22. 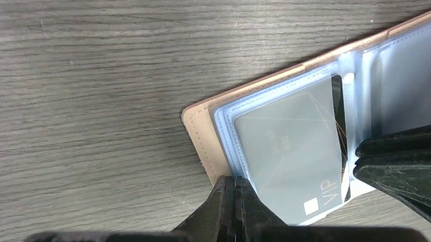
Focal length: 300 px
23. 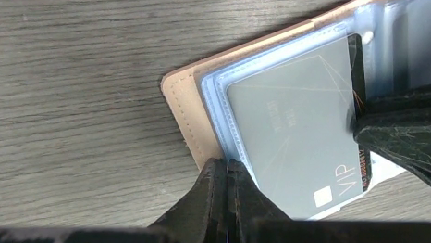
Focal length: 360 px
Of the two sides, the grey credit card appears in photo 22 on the right.
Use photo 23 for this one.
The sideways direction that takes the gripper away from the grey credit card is left.
